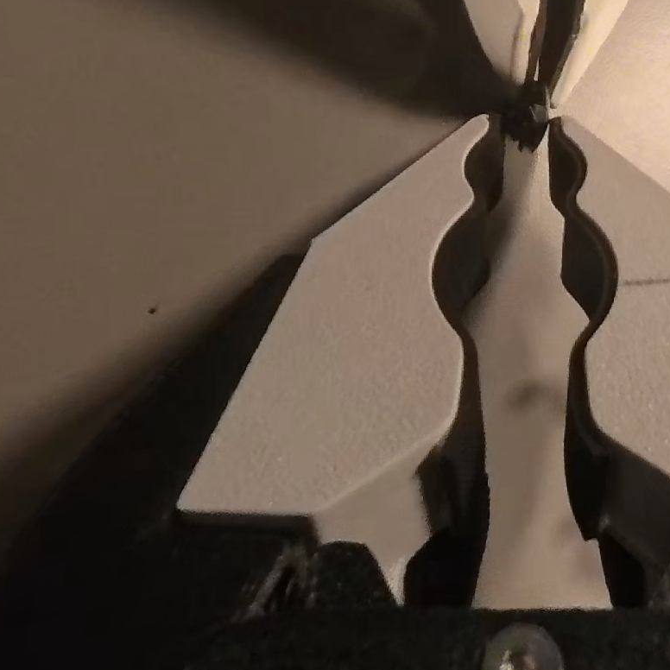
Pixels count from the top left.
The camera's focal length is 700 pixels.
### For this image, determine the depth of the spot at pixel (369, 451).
It's 7.6 centimetres away.

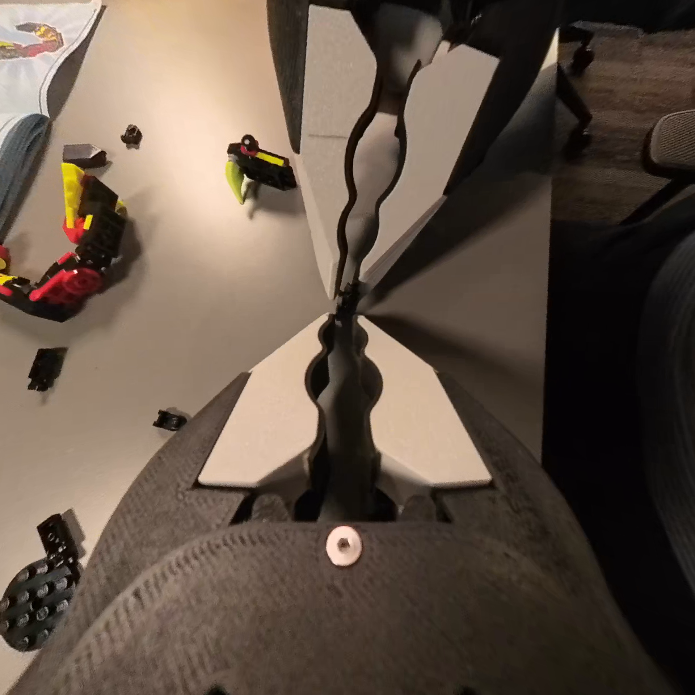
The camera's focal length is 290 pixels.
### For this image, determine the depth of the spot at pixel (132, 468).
It's 13.9 centimetres away.

